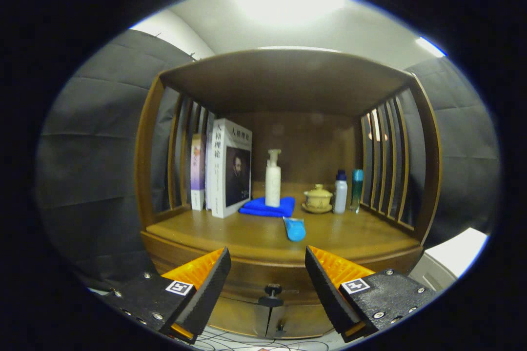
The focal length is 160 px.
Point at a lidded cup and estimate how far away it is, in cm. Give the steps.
Location: (317, 198)
Opposite edges: (304, 198), (331, 199)
Apparent size = √((331 - 304)² + (199 - 198)²) = 27 px
Real size ≈ 7.2 cm
Distance = focal length × real size / apparent size = 160 × 7.2 / 27 = 42.7 cm
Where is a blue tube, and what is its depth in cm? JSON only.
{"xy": [294, 228], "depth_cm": 25.4}
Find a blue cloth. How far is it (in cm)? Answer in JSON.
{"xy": [265, 210], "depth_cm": 39.8}
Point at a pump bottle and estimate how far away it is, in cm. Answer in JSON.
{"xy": [273, 179], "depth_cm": 43.1}
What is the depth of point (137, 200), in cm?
23.4
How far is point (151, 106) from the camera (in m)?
0.221
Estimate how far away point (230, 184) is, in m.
0.383
